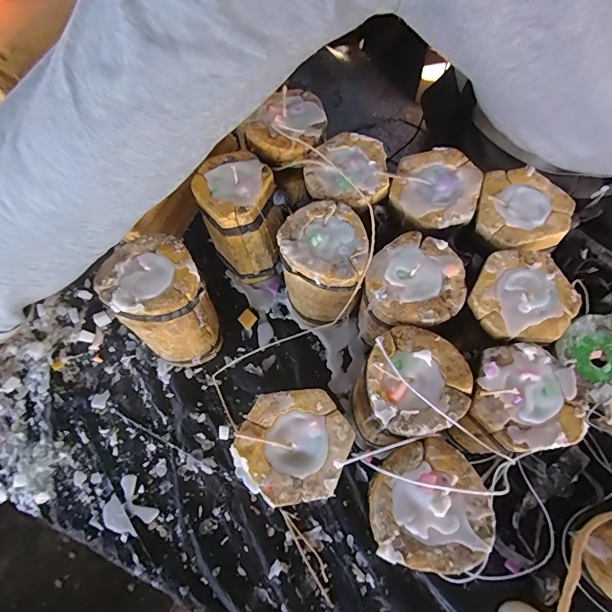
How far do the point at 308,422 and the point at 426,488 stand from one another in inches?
4.07

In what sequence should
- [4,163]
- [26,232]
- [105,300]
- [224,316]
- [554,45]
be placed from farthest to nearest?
[224,316] > [105,300] > [26,232] > [4,163] > [554,45]

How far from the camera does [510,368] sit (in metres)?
0.339

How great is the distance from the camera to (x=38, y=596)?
3.338ft

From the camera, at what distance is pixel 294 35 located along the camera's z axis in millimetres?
188

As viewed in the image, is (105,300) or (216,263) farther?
(216,263)

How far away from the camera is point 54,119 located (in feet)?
0.699

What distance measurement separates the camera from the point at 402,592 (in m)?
0.401

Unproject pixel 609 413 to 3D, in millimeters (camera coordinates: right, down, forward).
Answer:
(331, 117, 432)

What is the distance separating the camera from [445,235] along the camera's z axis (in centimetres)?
40.4

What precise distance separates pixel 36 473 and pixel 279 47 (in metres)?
0.510

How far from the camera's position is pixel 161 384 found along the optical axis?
0.495 metres

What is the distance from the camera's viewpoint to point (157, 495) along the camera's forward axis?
17.81 inches

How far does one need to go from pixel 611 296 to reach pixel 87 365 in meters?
0.649

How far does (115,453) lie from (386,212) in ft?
1.374

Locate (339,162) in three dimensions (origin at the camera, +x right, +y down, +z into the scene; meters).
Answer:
(0.036, -0.154, 0.427)

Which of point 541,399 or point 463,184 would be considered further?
point 463,184

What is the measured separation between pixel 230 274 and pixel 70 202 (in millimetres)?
298

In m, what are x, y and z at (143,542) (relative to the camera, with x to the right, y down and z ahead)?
(-0.177, 0.258, 0.433)

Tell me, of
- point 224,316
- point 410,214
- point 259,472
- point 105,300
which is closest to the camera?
point 259,472

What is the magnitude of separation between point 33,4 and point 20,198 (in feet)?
0.551

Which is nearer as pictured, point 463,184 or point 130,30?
point 130,30

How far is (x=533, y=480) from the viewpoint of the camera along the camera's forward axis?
42.0 cm
